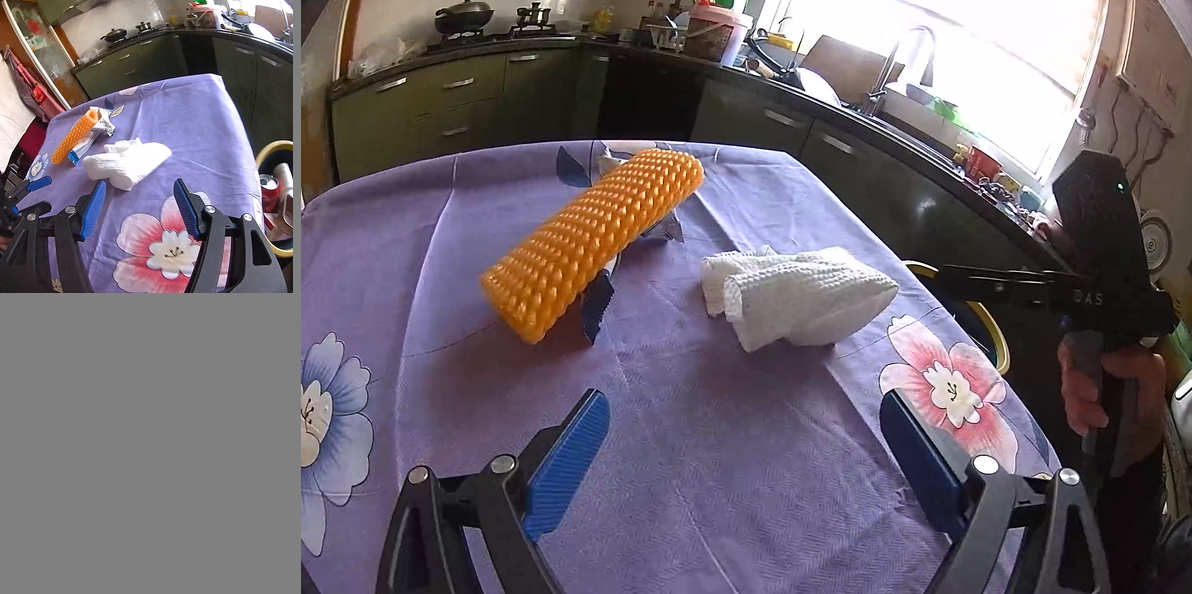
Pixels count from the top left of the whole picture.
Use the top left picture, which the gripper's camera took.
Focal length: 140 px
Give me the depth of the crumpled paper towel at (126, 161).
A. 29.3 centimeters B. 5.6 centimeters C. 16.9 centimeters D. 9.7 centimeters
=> C
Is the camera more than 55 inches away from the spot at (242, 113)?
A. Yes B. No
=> B
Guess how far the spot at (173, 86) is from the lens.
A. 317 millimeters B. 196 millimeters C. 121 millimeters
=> A
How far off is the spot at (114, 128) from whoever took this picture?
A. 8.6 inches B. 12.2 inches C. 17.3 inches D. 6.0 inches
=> B
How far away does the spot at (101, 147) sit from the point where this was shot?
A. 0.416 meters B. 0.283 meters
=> B
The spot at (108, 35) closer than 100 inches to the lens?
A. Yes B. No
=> A
